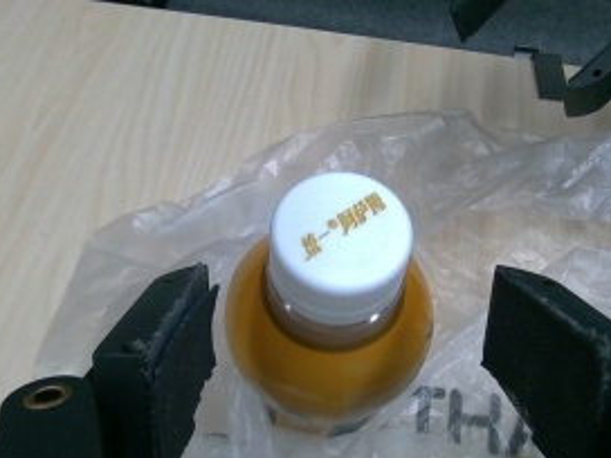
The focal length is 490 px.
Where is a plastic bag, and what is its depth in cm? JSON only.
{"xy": [515, 196], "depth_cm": 27.4}
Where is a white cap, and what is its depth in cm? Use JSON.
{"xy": [342, 230], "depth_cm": 9.6}
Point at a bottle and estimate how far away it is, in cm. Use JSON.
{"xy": [329, 308], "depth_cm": 9.8}
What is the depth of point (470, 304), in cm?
26.6
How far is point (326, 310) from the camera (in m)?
0.099
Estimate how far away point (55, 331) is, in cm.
25.5
